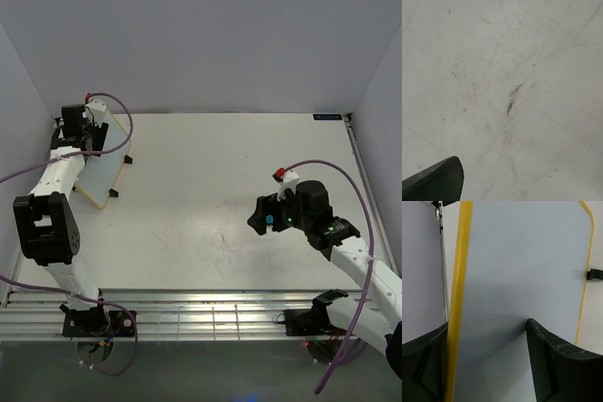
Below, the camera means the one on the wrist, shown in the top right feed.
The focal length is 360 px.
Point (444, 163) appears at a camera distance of 139 millimeters.
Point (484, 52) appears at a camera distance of 318 millimeters.
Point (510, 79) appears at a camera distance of 303 millimeters.
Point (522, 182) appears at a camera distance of 287 millimeters.
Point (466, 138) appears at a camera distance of 316 millimeters.
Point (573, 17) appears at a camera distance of 285 millimeters.
